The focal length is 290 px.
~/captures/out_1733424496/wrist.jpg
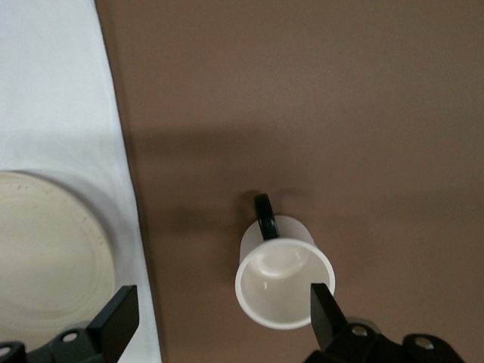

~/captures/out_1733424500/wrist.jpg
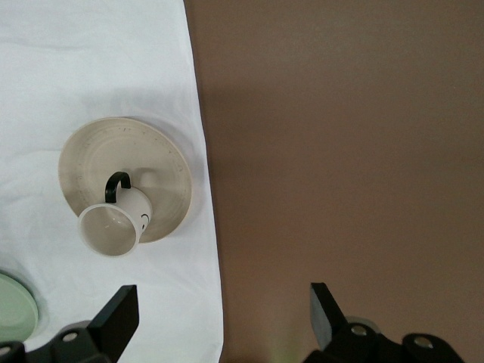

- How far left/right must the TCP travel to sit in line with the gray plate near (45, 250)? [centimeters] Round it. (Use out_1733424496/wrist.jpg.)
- Roughly 23cm left.
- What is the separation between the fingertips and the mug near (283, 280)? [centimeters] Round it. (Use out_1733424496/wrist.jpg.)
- I'd put it at 21cm.
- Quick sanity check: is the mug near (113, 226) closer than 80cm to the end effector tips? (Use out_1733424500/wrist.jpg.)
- Yep
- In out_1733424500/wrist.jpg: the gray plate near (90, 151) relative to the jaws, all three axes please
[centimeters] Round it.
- 24cm left, 7cm up and 34cm forward in the gripper frame.
